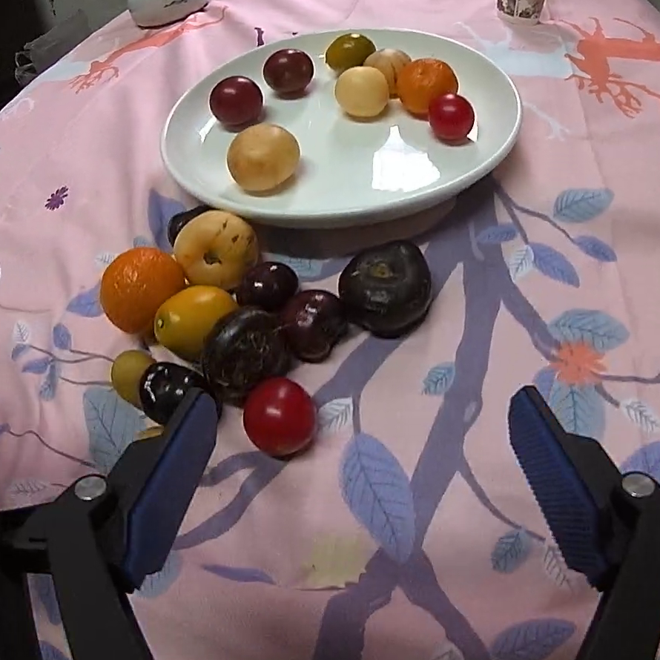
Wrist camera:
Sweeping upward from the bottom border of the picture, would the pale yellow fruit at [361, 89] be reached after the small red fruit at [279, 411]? Yes
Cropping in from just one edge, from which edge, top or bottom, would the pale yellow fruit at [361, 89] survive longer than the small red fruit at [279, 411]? Bottom
